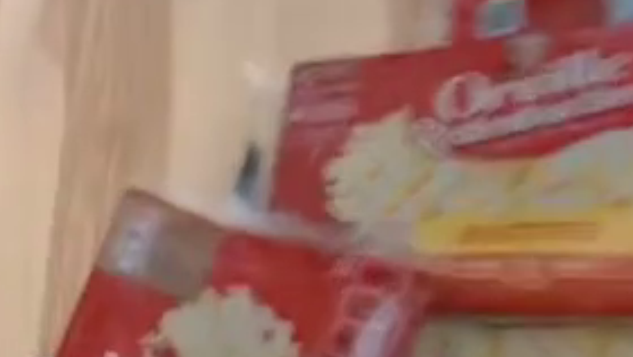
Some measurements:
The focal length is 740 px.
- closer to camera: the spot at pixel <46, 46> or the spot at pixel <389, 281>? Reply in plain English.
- The spot at pixel <389, 281> is closer to the camera.
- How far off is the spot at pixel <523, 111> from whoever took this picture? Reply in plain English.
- Around 23.6 centimeters.
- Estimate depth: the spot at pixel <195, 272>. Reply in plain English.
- It's roughly 21.3 centimeters from the lens.
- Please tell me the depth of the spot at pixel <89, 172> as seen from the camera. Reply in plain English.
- It's about 27.4 centimeters away.
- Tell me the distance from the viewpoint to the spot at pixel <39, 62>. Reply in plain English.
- Maybe 30.9 centimeters.
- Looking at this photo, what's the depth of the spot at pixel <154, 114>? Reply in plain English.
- About 28.5 centimeters.
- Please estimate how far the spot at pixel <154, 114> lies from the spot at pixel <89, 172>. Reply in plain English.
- Approximately 3.5 centimeters.
